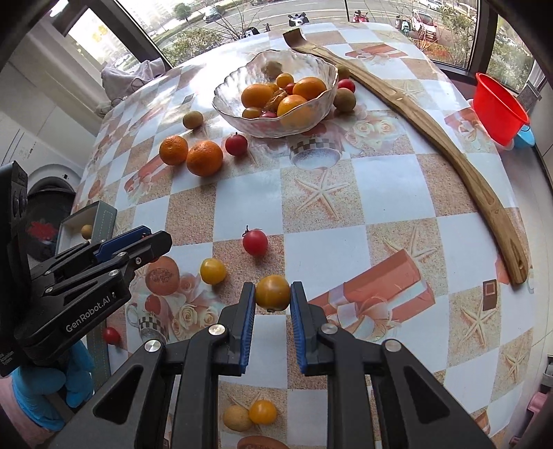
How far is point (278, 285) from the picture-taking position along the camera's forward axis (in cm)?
11.0

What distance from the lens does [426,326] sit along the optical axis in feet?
0.388

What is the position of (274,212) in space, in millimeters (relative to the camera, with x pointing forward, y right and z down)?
(180, 3, -20)

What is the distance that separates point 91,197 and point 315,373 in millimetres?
466

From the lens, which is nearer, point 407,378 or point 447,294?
point 407,378

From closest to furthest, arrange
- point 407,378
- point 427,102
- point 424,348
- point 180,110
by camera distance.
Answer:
point 407,378
point 424,348
point 427,102
point 180,110

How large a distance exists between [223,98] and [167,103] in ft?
0.685

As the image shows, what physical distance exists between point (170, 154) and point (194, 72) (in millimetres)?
257

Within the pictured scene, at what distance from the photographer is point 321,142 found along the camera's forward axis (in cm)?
18.6

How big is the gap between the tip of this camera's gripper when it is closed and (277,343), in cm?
5.1

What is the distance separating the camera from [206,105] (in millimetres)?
260

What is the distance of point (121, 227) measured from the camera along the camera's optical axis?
0.802ft

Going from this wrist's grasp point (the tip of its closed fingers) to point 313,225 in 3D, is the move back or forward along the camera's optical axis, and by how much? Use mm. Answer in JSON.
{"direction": "forward", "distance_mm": 38}

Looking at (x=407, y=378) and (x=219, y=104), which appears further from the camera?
(x=219, y=104)

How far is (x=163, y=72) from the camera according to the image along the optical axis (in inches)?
24.27

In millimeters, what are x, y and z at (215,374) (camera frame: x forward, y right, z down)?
(59, -19, 47)

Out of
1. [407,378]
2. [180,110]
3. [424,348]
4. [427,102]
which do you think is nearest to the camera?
[407,378]

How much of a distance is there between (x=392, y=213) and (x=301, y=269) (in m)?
0.087

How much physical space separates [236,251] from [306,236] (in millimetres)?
61

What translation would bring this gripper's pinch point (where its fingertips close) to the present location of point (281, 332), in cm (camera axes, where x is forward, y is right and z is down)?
(2.2, 0.7, 3.8)

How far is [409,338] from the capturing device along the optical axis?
0.395 ft

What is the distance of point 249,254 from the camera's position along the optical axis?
177mm

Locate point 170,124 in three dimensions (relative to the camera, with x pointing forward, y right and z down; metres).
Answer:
(0.274, -0.158, -0.176)

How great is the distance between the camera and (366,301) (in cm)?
13.9

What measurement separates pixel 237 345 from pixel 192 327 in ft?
0.417

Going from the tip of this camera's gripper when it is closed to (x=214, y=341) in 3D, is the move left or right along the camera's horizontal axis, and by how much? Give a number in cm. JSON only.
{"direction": "left", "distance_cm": 2.2}

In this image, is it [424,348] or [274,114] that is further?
[274,114]
